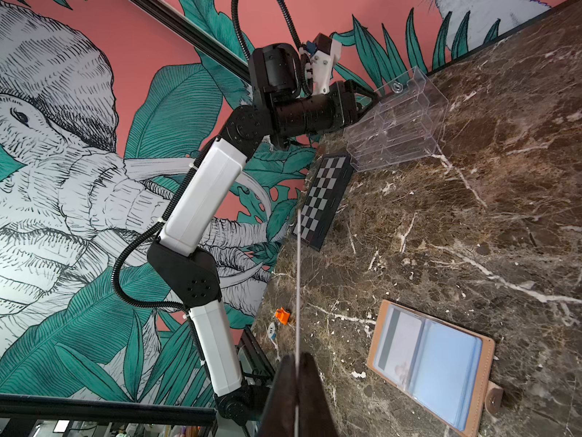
Input: Between the spot at pixel (426,274) and the spot at pixel (497,386), how far is it in cm? Number only.
Output: 14.7
Input: Camera distance of the spot at pixel (385,316) in cm? Number only.
Output: 38.8
Input: distance from camera to the spot at pixel (426,274) in cm? Number only.
Output: 36.7
Input: Which one's nearer, the spot at pixel (148,188) or the spot at pixel (497,386)?
Output: spot at pixel (497,386)
